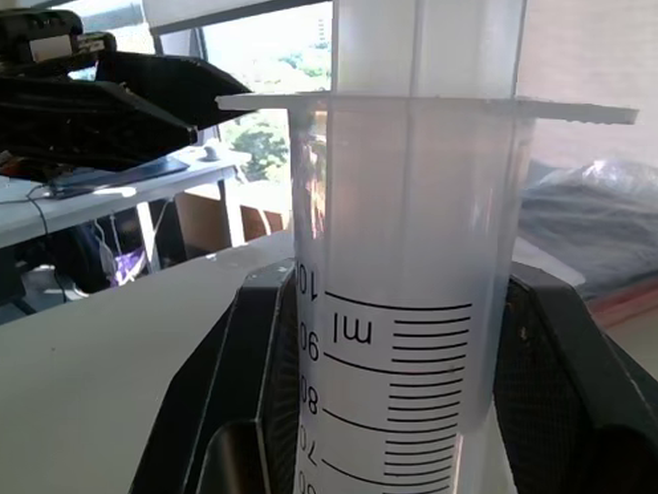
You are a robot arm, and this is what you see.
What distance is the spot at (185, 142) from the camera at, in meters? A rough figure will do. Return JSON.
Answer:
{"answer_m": 0.18}
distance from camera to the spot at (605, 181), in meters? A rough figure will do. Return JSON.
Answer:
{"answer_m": 0.55}
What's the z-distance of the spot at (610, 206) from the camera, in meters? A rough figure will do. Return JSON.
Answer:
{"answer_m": 0.52}
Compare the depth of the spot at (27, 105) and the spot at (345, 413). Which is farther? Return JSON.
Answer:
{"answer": "spot at (27, 105)"}
